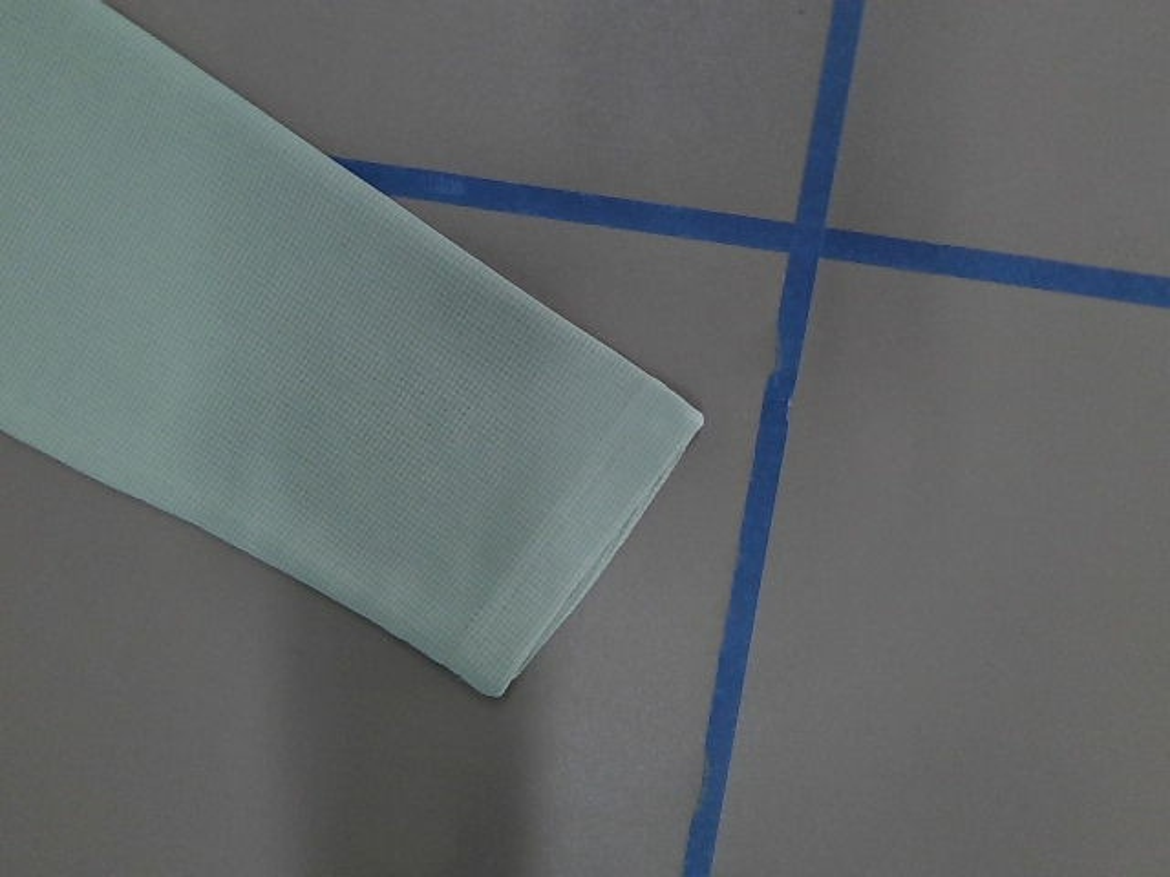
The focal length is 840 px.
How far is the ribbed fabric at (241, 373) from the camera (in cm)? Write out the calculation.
Physical size: about 13.5 cm
Opposite edges: (154, 502), (367, 188)
Size in the image = sqrt((367 - 154)^2 + (502 - 188)^2) = 379 px
Depth = focal length * physical size / size in the image = 840 * 13.5 / 379 = 29.9 cm
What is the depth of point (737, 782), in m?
0.303
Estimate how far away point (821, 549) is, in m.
0.293
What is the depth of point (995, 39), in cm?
27.5
